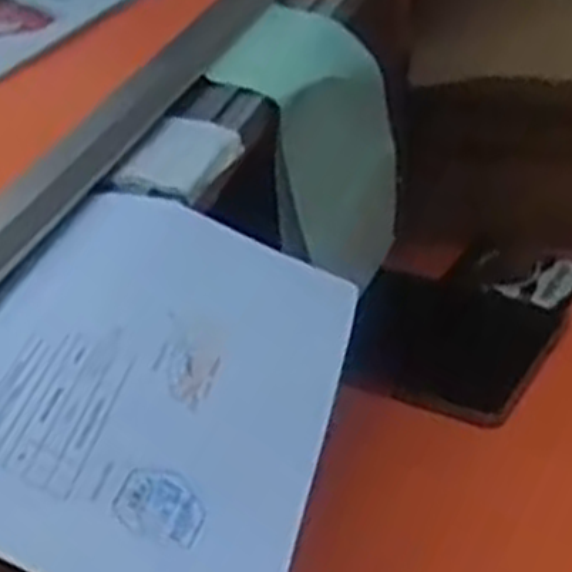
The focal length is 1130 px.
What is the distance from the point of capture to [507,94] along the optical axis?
3.233 ft

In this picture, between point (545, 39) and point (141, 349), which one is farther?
point (545, 39)

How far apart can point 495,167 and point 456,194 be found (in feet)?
0.193

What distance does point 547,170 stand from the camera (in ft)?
3.563

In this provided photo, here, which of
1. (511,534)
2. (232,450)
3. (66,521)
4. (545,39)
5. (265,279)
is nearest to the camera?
(66,521)

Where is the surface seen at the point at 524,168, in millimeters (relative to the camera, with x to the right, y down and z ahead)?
(227, -113, 1089)

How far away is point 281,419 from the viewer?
0.425 meters

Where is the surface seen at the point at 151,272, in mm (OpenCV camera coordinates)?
(-54, -6, 457)

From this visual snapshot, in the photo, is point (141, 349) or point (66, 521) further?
point (141, 349)

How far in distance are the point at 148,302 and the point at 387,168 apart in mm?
384

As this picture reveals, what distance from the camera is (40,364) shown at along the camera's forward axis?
1.334 feet

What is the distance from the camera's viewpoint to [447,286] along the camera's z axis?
1.038 meters

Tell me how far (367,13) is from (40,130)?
1.603ft

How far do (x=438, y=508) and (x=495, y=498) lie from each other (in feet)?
0.147

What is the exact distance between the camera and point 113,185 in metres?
0.532

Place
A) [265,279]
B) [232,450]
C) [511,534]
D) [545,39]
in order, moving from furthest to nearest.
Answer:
[545,39]
[511,534]
[265,279]
[232,450]

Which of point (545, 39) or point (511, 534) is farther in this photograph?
point (545, 39)

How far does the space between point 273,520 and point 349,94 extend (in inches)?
15.69

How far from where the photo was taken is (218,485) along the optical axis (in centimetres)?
39.6

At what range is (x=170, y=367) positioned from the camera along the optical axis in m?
0.425

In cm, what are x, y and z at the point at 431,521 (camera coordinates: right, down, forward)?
(11.4, 18.5, 92.0)

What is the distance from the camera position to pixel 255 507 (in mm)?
394

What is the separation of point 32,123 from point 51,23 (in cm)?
9.4
